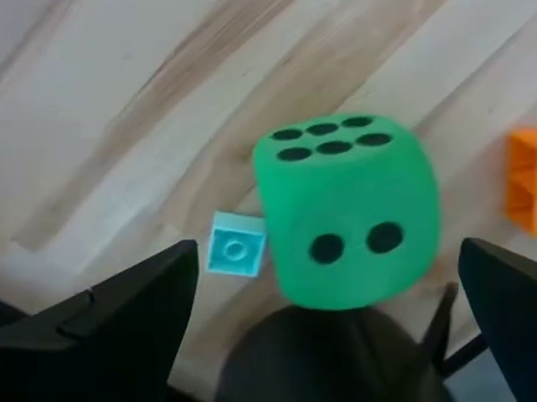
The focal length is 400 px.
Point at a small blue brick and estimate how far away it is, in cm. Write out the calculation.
Location: (236, 248)
Edge pixels: (232, 273), (241, 215)
Apparent size = sqrt((241 - 232)^2 + (273 - 215)^2) = 59 px
Actual size: about 3.6 cm
Depth = focal length * actual size / apparent size = 400 * 3.6 / 59 = 24.4 cm
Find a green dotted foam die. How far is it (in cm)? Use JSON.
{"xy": [343, 165], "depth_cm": 15.1}
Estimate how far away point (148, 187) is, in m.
0.237
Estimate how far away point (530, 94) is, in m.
0.246
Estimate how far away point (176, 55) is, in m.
0.209
